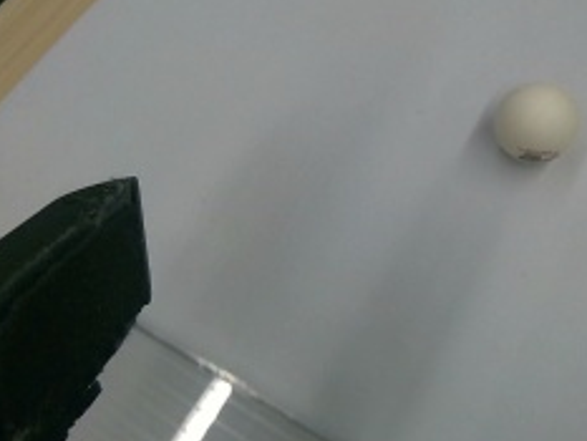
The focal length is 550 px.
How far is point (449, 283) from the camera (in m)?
0.26
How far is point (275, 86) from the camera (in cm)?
32.7
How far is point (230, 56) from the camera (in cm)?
34.2
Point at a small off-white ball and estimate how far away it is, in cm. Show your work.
Location: (537, 122)
Edges: (495, 122), (578, 122)
Span in pixels = 578 - 495 = 83 px
Physical span: about 3.8 cm
Distance = focal length * physical span / span in pixels = 550 * 3.8 / 83 = 25.2 cm
